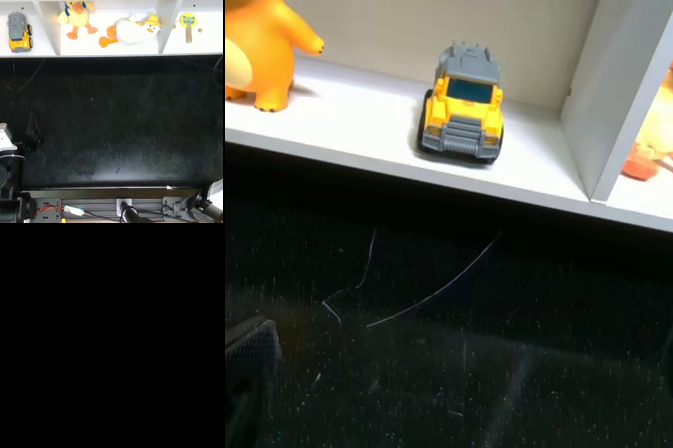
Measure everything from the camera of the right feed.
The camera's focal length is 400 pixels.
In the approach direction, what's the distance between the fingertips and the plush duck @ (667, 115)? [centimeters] Roughly 29.3 cm.
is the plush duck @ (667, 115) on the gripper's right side Yes.
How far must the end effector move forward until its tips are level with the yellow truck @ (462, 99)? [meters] Roughly 0.232 m.
